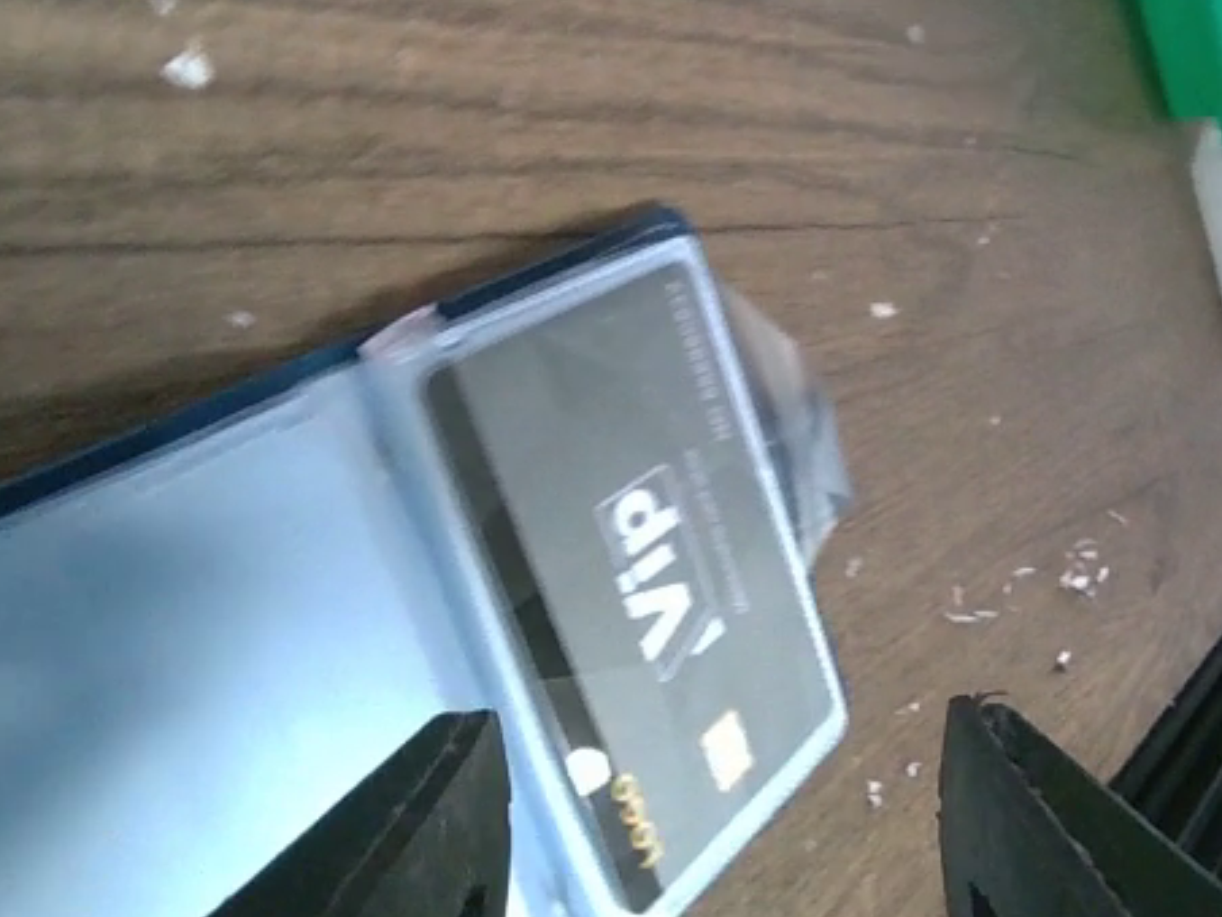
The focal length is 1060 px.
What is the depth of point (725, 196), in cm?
20.5
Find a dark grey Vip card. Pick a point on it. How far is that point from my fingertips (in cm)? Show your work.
Where the fingertips would meet: at (725, 771), depth ≈ 9.5 cm
Dark grey Vip card: at (596, 450), depth ≈ 15.3 cm
Ahead = object depth - fingertip depth = 15.3 - 9.5 = 5.8 cm
Right of the fingertips ≈ -1.8 cm
Down from the fingertips ≈ -2.5 cm
Total distance = √(ahead² + right² + down²) = √(5.8² + (-1.8)² + (-2.5)²) = 6.6 cm
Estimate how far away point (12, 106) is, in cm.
11.1
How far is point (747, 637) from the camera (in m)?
0.173
